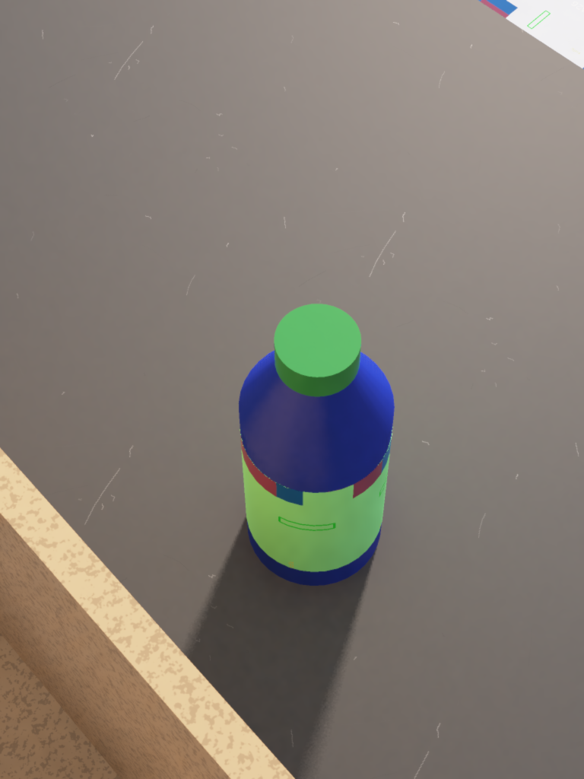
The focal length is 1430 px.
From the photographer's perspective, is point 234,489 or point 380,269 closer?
point 234,489

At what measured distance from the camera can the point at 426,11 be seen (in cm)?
77.2

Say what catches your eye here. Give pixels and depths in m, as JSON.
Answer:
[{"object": "bottle", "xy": [315, 449], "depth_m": 0.508}]

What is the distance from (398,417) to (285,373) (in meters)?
0.16

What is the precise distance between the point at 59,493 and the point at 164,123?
8.45 inches

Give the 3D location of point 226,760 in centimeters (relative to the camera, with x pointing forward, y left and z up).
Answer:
(34.2, 1.6, -8.9)

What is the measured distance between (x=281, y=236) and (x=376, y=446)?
0.20 metres

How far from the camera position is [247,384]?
0.53 m

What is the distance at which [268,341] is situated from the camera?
2.179 ft

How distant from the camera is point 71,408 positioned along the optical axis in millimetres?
646

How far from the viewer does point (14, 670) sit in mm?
580

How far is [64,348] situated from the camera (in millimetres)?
663

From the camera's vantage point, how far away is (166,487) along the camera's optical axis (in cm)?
62.6

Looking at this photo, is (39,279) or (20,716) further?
(39,279)

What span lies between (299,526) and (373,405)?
0.07 meters

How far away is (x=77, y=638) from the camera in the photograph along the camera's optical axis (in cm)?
40.5

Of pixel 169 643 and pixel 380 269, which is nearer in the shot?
pixel 169 643

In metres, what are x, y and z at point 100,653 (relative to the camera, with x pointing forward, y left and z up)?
(0.387, 0.052, -0.072)
